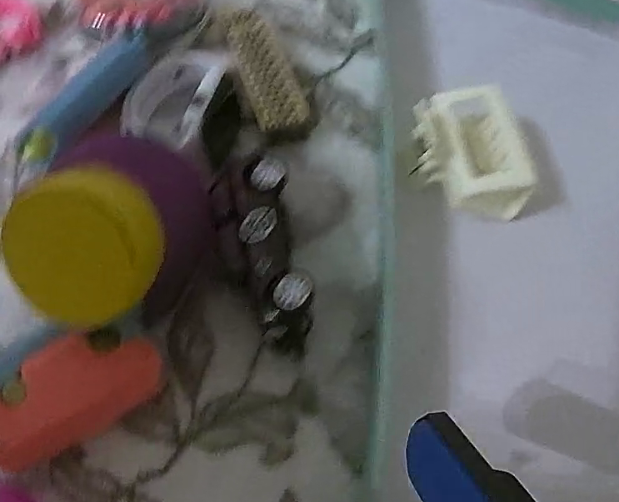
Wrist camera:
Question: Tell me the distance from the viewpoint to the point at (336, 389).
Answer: 7 inches

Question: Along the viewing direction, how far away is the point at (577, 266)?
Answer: 8 inches

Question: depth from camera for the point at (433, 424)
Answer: 4 inches

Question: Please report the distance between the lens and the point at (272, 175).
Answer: 7 inches

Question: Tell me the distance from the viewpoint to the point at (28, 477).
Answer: 6 inches

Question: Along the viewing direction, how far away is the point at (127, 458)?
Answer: 6 inches

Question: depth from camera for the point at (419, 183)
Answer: 8 inches

